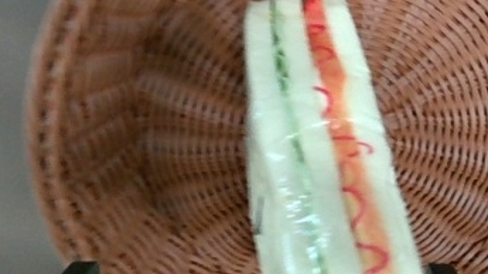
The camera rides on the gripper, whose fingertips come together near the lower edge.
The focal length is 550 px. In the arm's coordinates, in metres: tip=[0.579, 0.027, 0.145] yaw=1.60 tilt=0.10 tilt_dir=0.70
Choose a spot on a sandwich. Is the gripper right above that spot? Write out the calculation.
Sandwich: pixel (326, 175)
Spot straight below the gripper: (267, 203)
Offset right in the picture ≈ 0.022 m
Offset up in the picture ≈ 0.010 m
Picture right, in the arm's axes = (cos(yaw), sin(yaw)) = (cos(1.60), sin(1.60)) = (-0.029, 1.000)
Picture up, in the arm's axes = (-sin(yaw), cos(yaw)) = (-1.000, -0.029)
Move = offset right · picture right + offset up · picture up = 0.022 · (-0.029, 1.000) + 0.010 · (-1.000, -0.029) = (-0.011, 0.022) m
New position = tip + move = (0.579, 0.027) + (-0.011, 0.022) = (0.568, 0.049) m
Length of the move = √((-0.011)² + 0.022²) = 0.025 m
Lined up (within 0.02 m)? 0.025 ≥ 0.02, so no
